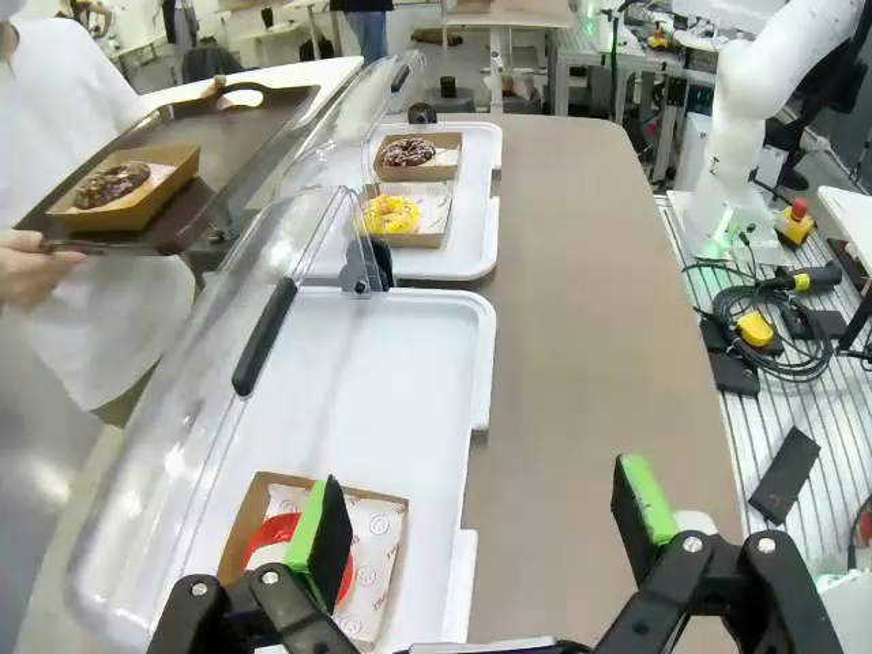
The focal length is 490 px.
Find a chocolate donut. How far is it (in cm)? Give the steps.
Pixel: (403, 153)
Endpoints: (384, 155), (435, 149)
Size in the image = √((435 − 384)² + (155 − 149)²) = 51 px
Physical size ≈ 8.6 cm
Distance from the camera = focal length × physical size / size in the image = 490 × 8.6 / 51 = 82.6 cm
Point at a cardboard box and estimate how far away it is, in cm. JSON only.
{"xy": [131, 211], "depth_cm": 35.8}
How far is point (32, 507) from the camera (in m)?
1.342
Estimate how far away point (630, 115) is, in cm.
242.5
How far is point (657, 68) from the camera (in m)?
1.813
